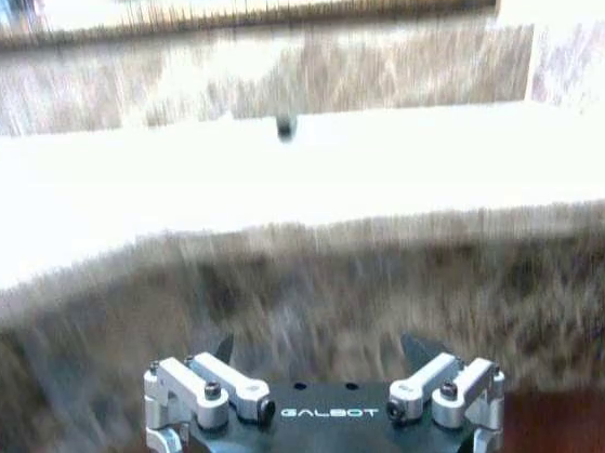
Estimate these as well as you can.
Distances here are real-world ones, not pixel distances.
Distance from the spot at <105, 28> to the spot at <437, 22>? 58.6cm
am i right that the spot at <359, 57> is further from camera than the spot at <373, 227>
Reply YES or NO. YES
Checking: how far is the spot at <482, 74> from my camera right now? 63.9cm
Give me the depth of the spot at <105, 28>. 62.2cm
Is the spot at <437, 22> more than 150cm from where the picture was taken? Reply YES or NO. NO
